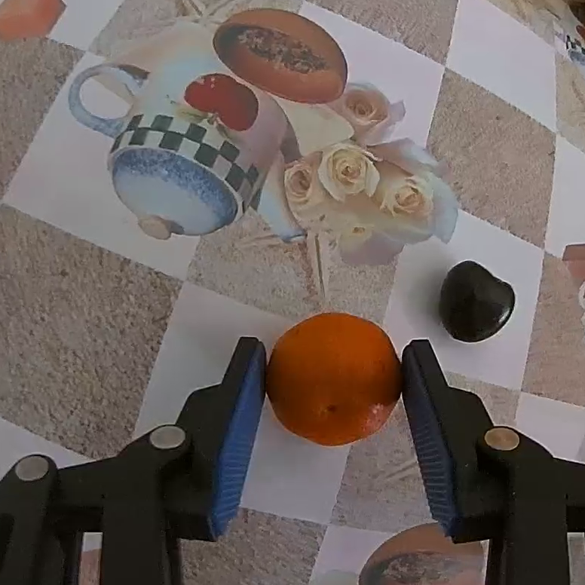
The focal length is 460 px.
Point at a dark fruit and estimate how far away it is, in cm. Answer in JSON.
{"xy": [477, 301], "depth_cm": 14.6}
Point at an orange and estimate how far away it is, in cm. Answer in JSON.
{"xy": [335, 376], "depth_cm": 11.0}
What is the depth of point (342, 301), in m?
0.151
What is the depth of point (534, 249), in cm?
18.4
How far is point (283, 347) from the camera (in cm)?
11.5
